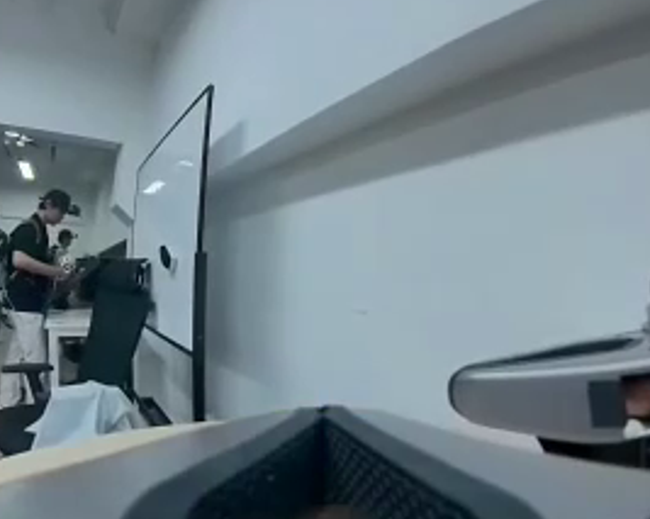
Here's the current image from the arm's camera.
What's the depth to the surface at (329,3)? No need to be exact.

Approximately 85 cm.

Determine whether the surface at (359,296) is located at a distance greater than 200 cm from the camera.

No.

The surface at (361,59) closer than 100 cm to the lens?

Yes.

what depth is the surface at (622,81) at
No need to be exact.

Approximately 47 cm.

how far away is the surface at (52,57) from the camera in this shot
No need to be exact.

Approximately 231 cm.

